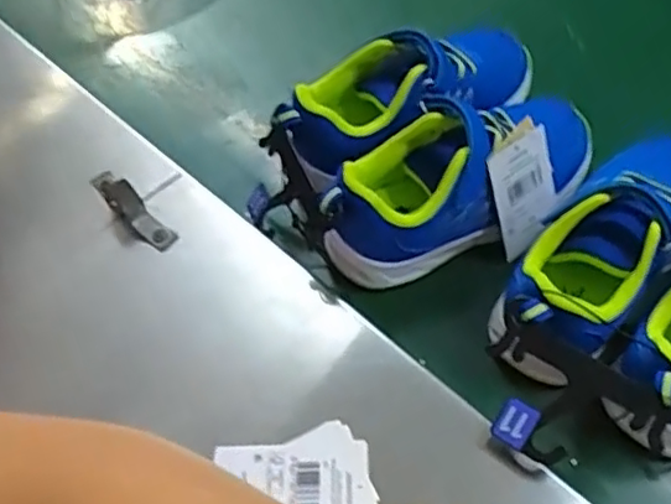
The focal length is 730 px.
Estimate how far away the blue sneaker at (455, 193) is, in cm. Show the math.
Opposite edges: (319, 210), (591, 145)
Actual size parallel to the image plane ≈ 17.8 cm
Apparent size = √((591 − 319)² + (210 − 145)²) = 280 px
Distance = focal length × actual size / apparent size = 730 × 17.8 / 280 = 46.4 cm
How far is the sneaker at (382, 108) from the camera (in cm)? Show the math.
Opposite edges: (291, 144), (520, 41)
Actual size parallel to the image plane ≈ 17.4 cm
Apparent size = √((520 − 291)² + (144 − 41)²) = 251 px
Distance = focal length × actual size / apparent size = 730 × 17.4 / 251 = 50.6 cm
